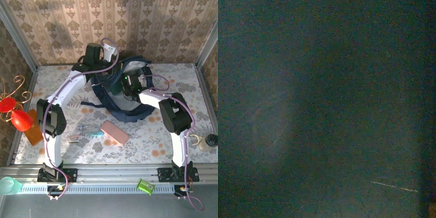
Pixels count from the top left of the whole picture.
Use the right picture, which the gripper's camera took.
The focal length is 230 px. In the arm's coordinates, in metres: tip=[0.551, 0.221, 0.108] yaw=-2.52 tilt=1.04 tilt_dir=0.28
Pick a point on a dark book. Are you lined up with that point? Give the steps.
Dark book: at (318, 123)
Where the gripper would land if it went straight down: (322, 215)
Gap right in the image ≈ 0.013 m
Gap up in the image ≈ 0.040 m
Image right, in the arm's axes = (cos(yaw), sin(yaw)) = (cos(-2.52), sin(-2.52)) = (-0.813, -0.582)
Image up, in the arm's axes = (-sin(yaw), cos(yaw)) = (0.582, -0.813)
Move = gap right × image right + gap up × image up = 0.013 × (-0.813, -0.582) + 0.040 × (0.582, -0.813) = (0.013, -0.040) m
Goal = tip + move = (0.551, 0.221) + (0.013, -0.040) = (0.564, 0.181) m
Distance to move = √(0.013² + (-0.040)²) = 0.042 m
Lined up (within 0.02 m)? 0.042 ≥ 0.02, so no
